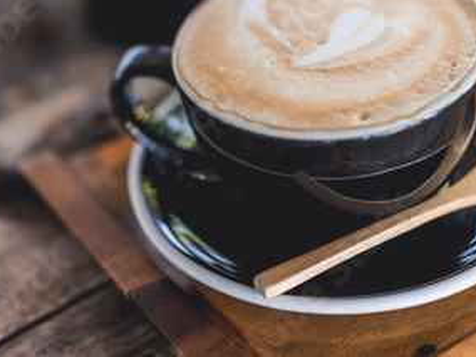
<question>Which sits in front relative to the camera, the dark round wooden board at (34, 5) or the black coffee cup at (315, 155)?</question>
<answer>the black coffee cup</answer>
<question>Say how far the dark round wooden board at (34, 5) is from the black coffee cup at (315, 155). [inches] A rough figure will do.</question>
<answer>12 inches</answer>
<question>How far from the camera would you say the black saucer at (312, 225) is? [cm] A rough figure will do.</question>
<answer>43 centimetres</answer>
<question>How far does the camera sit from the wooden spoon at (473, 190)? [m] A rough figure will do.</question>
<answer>0.43 metres</answer>
